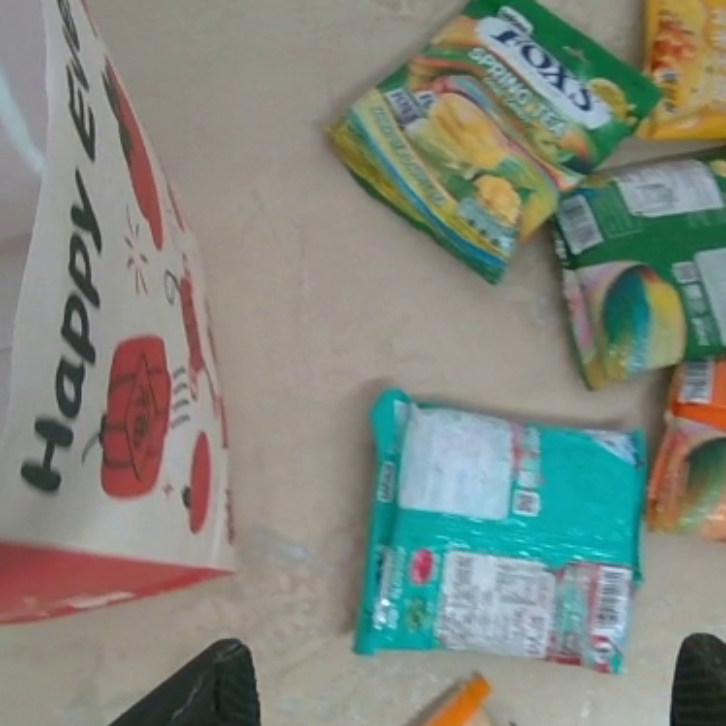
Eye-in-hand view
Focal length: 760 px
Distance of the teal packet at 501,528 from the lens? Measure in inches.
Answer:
Depth: 15.3 inches.
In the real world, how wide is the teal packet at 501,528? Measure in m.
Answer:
About 0.144 metres, judging by the image.
